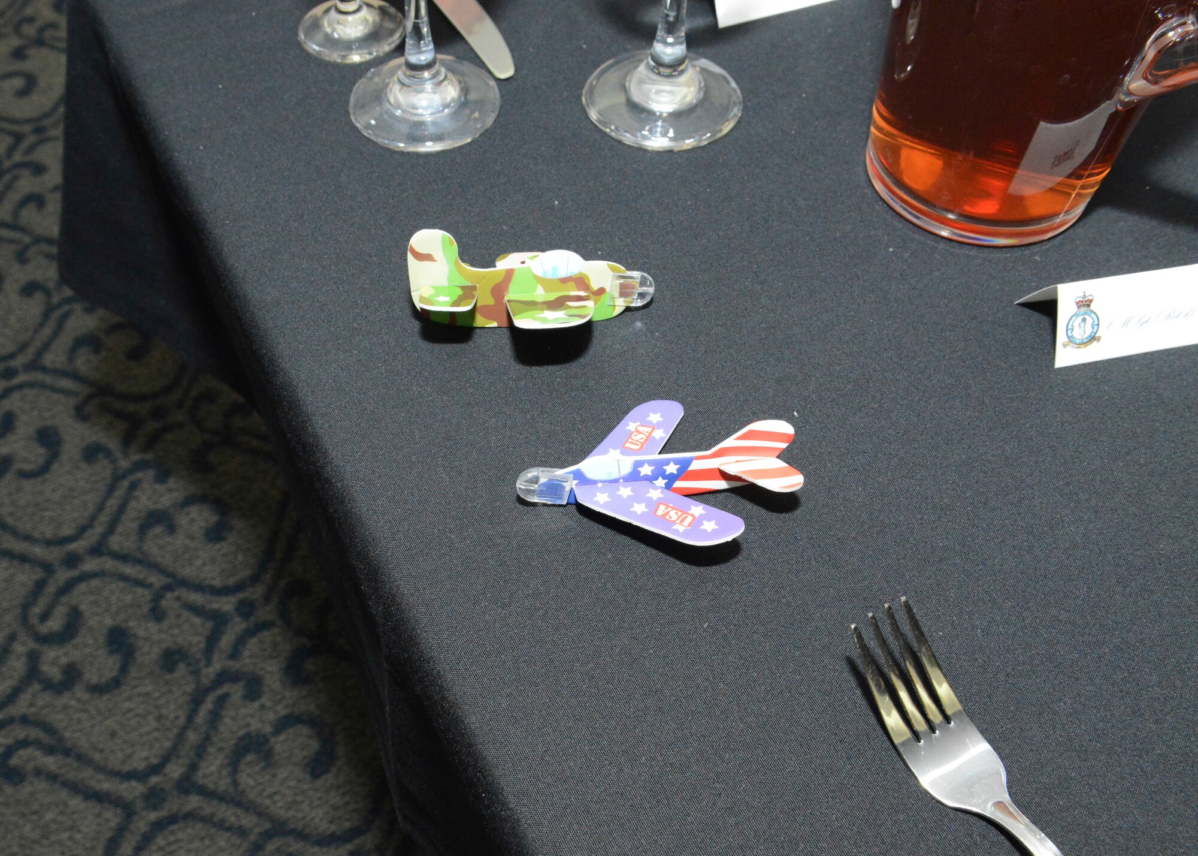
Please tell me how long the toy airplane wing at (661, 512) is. 66 mm
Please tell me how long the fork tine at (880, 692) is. 45 mm
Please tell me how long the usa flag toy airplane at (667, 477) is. 110 mm
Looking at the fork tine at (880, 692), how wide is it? 5 mm
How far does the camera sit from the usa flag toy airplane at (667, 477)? 558 mm
